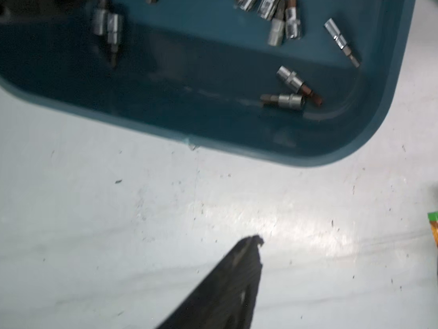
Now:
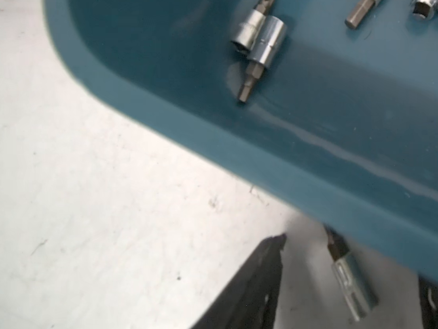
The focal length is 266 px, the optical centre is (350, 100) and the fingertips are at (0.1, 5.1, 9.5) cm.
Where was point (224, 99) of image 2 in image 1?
[103, 68]
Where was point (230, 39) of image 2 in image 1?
[90, 31]
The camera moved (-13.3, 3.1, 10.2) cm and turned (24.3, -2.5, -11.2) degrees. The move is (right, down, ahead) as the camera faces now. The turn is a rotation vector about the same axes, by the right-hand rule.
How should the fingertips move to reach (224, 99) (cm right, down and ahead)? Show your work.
Match in image 1: (103, 68)
Lens distortion: small
With the camera's turn undone = (103, 68) rotated by (-24.3, 2.5, 11.2) degrees = (123, 136)
Parallax in x = 123 - 224 = -101 px
Pixels from centre = 123 - 350 = -227 px
Depth = (focal length * move right - pixels from centre * move ahead) / parallax = (266 * (-13.3) - (-227) * 10.2) / (-101) = (-3537.8 - (-2315.4)) / (-101) = -1222.4 / (-101) = 12.1 cm
Right of the camera = (x - centre x) * depth / focal length = (224 - 350) * 12.1 / 266 = -5.7 cm
Down from the camera = (y - centre y) * depth / focal length = (99 - 100) * 12.1 / 266 = 0.0 cm
From the fingertips = (right, down, depth) - fingertips = (-5.7, 0.0, 12.1) - (0.1, 5.1, 9.5) = (-5.8, -5.1, 2.6) cm
Would closing now pinch that exact spot? no
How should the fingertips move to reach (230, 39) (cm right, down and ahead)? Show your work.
Match in image 1: (90, 31)
Lens distortion: small
With the camera's turn undone = (90, 31) rotated by (-24.3, 2.5, 11.2) degrees = (130, 101)
Parallax in x = 130 - 230 = -100 px
Pixels from centre = 130 - 350 = -220 px
Depth = (focal length * move right - pixels from centre * move ahead) / parallax = (266 * (-13.3) - (-220) * 10.2) / (-100) = (-3537.8 - (-2244)) / (-100) = -1293.8 / (-100) = 12.9 cm
Right of the camera ≈ -5.9 cm
Down from the camera ≈ -2.8 cm
From the fingertips = (right, down, depth) - fingertips = (-5.9, -2.8, 12.9) - (0.1, 5.1, 9.5) = (-6.0, -7.9, 3.4) cm
Would closing now pinch that exact spot? no
